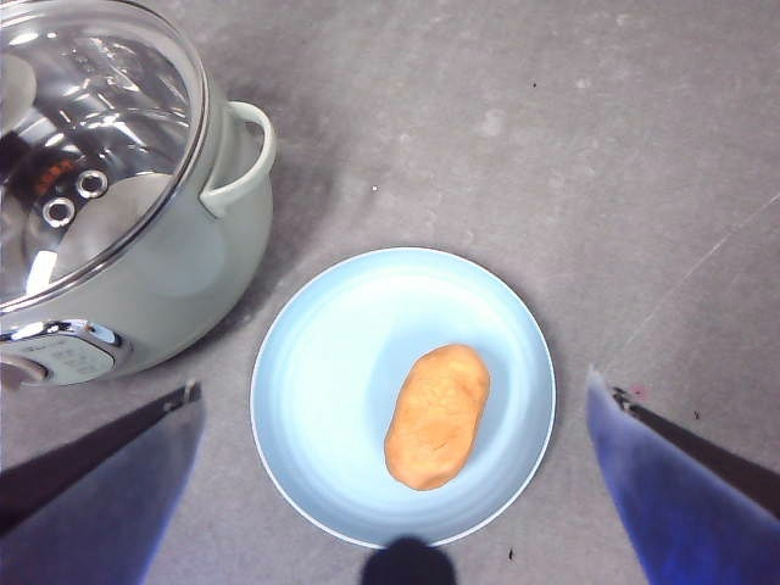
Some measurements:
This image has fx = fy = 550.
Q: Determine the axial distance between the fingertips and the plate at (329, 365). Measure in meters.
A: 0.227 m
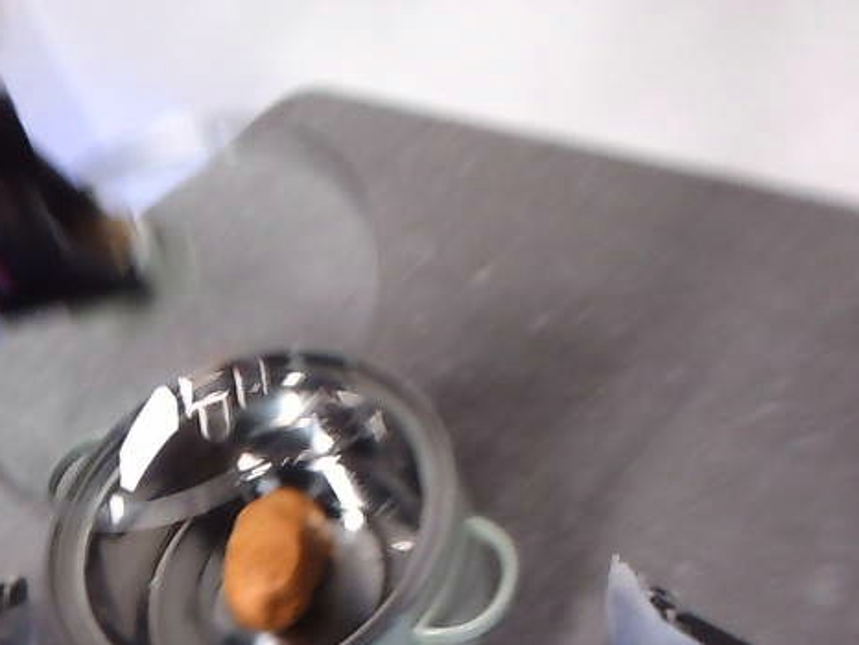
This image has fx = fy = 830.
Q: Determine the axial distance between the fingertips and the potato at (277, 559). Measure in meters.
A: 0.302 m
